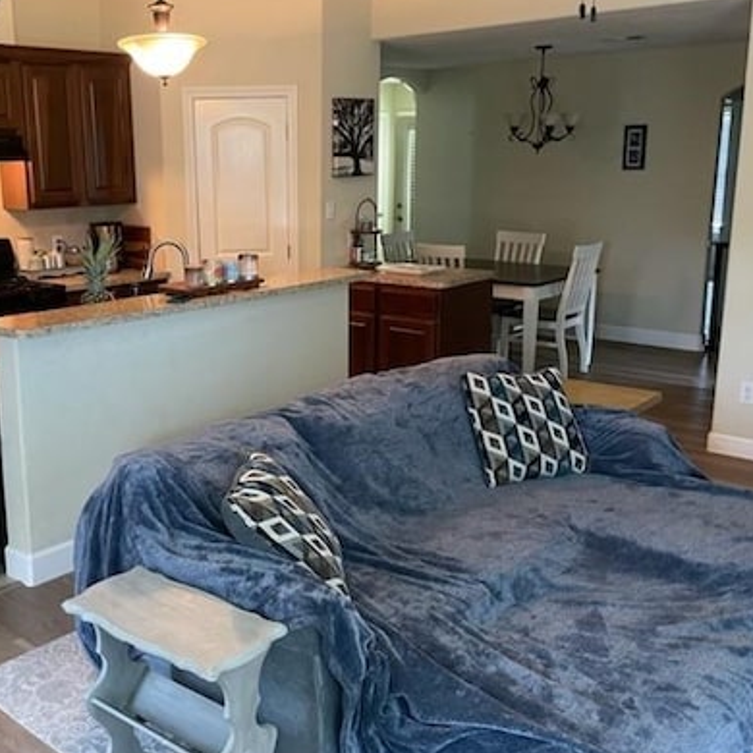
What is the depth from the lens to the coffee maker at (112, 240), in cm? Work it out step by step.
Edges: (109, 220), (109, 271)
Real size across the line of sight ≈ 36.2 cm
Size in the image = 271 - 220 = 51 px
Focal length ≈ 900 px
Depth = focal length * real size / size in the image = 900 * 36.2 / 51 = 638.8 cm
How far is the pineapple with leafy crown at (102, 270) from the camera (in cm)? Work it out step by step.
Edges: (104, 237), (94, 303)
Real size across the line of sight ≈ 31.0 cm
Size in the image = sqrt((104 - 94)^2 + (303 - 237)^2) = 67 px
Depth = focal length * real size / size in the image = 900 * 31.0 / 67 = 416.4 cm
